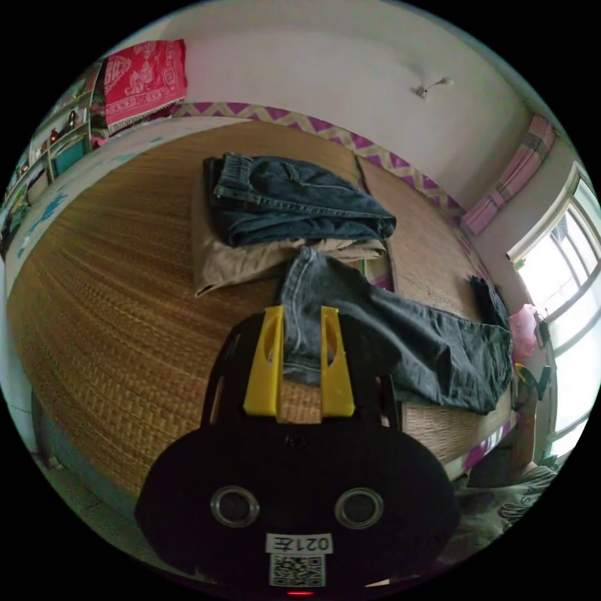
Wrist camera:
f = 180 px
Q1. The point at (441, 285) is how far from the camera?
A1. ~657 millimetres

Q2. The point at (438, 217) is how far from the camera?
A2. ~1382 millimetres

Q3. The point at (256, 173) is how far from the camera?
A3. ~337 millimetres

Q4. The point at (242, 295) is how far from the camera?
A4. ~319 millimetres

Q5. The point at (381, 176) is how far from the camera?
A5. ~1241 millimetres

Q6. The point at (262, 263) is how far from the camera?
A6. ~321 millimetres

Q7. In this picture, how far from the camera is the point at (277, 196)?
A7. ~315 millimetres

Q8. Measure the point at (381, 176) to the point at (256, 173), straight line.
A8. ~1475 millimetres

